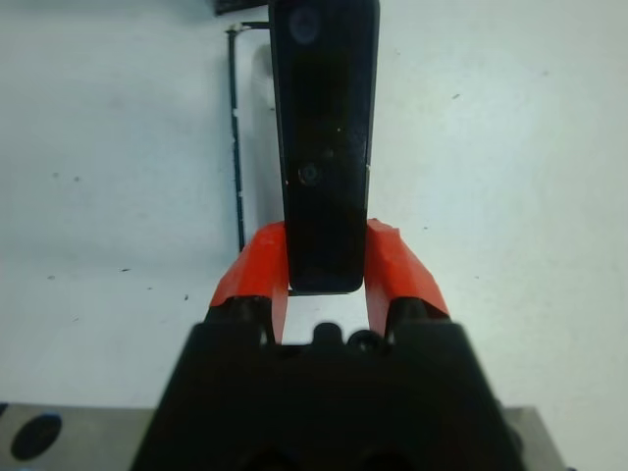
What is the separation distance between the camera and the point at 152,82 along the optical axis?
12.5cm

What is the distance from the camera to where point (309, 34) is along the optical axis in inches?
3.28

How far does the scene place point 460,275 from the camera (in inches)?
6.23

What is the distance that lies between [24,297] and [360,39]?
0.613 feet

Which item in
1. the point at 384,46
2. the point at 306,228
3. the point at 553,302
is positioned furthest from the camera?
the point at 553,302

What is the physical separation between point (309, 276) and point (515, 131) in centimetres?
12.5

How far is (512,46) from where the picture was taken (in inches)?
5.33

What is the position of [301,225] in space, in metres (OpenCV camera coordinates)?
(-0.008, -0.011, 0.109)

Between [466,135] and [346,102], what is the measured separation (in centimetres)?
8.1

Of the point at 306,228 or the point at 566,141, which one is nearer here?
the point at 306,228

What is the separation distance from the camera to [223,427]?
44mm

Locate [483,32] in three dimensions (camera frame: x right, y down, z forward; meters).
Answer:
(0.074, -0.102, 0.133)

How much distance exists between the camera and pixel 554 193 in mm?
154

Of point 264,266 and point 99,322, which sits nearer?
point 264,266

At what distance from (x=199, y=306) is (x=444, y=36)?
0.173 m

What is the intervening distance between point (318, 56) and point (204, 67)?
6.8 centimetres

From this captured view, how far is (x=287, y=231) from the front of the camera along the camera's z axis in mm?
111

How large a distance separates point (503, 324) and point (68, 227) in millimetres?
231

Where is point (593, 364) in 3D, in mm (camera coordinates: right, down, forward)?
(171, 70, 182)

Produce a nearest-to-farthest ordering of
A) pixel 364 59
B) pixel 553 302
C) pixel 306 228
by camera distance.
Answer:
pixel 364 59 → pixel 306 228 → pixel 553 302

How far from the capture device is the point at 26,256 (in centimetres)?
13.7

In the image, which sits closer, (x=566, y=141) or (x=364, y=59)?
(x=364, y=59)

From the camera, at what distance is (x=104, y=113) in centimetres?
12.6
